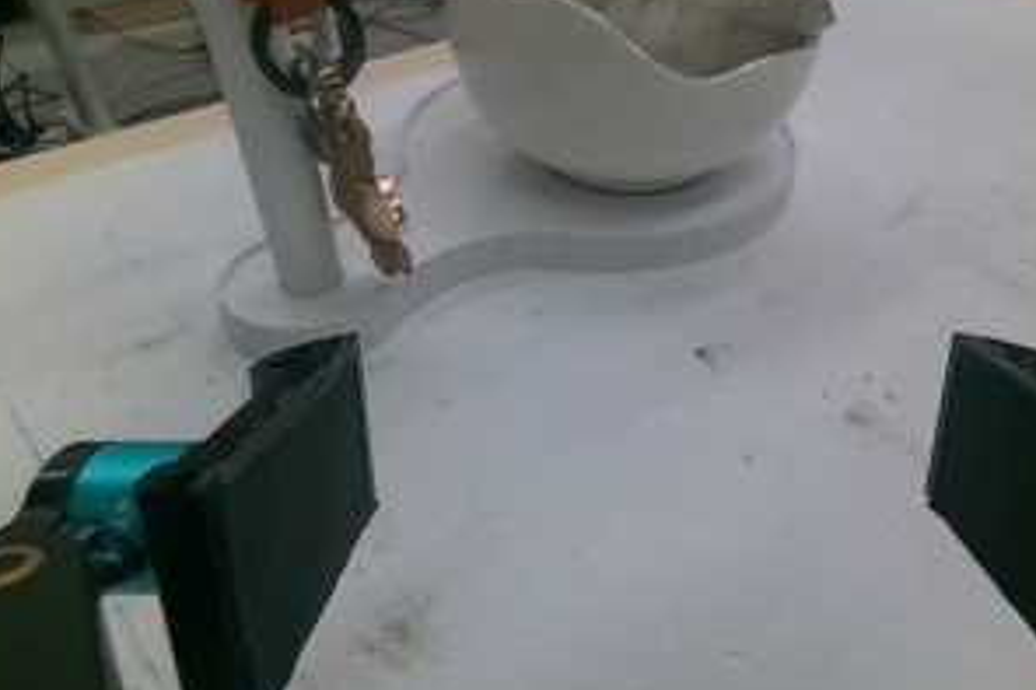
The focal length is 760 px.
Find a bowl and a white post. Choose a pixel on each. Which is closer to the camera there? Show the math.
Bowl: at (649, 117), depth ≈ 24.6 cm
White post: at (281, 173), depth ≈ 21.8 cm
Compare the depths: 21.8 < 24.6
Answer: white post
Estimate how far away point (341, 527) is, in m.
0.095
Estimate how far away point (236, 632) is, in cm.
7.1
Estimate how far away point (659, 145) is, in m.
0.256
